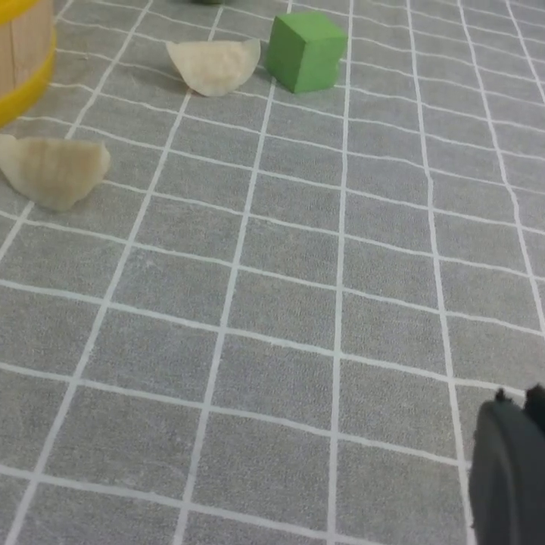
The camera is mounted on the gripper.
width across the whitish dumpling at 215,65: 0.034 m.
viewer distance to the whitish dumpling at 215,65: 0.429 m.
